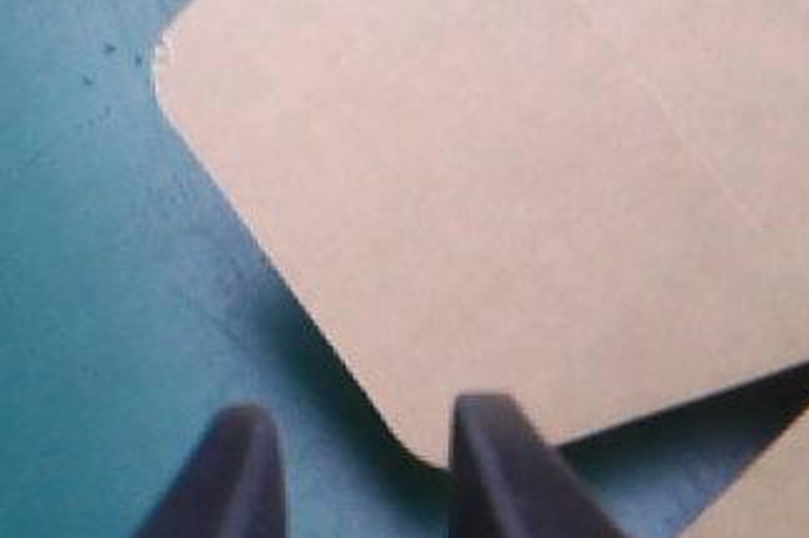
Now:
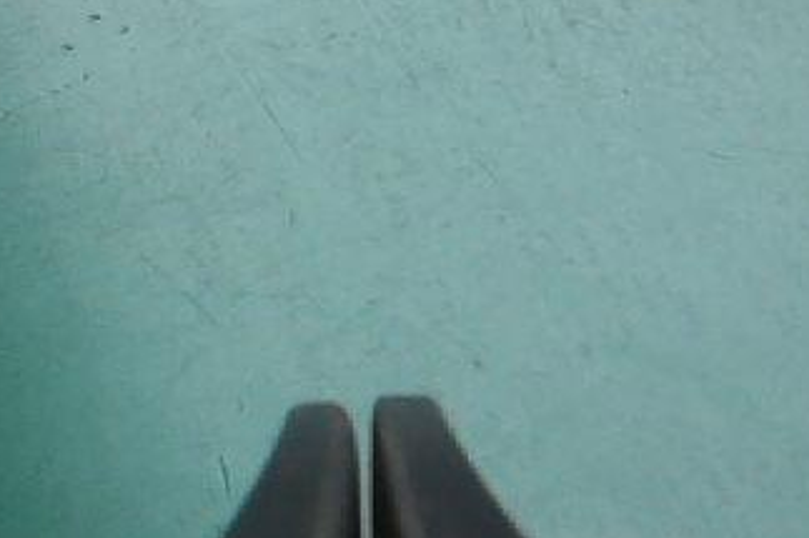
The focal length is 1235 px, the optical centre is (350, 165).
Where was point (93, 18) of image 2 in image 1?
[109, 49]
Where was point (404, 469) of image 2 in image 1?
on the gripper
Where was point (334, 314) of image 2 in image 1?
hidden
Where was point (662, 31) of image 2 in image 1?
hidden
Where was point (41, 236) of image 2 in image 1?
[83, 275]
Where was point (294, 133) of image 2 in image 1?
hidden
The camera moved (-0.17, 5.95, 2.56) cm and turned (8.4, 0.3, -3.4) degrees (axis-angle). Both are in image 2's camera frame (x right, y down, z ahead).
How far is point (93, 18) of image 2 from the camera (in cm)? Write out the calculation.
Match in image 1: (109, 49)
Lens distortion: small
With the camera's turn undone = (109, 49) rotated by (-8.4, -0.3, 3.4) degrees = (105, 216)
Shift in y = 216 - 18 = 198 px
Pixels from centre = 216 - 165 = 51 px
Depth = (focal length * move down - pixels from centre * move ahead) / shift = (1235 * 5.95 - 51 * 2.56) / 198 = (7348.25 - 130.56) / 198 = 7217.69 / 198 = 36.5 cm
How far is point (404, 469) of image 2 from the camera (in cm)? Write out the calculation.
Match in image 1: it moves with the camera, so can't triangulate
Depth ≈ 10.0 cm
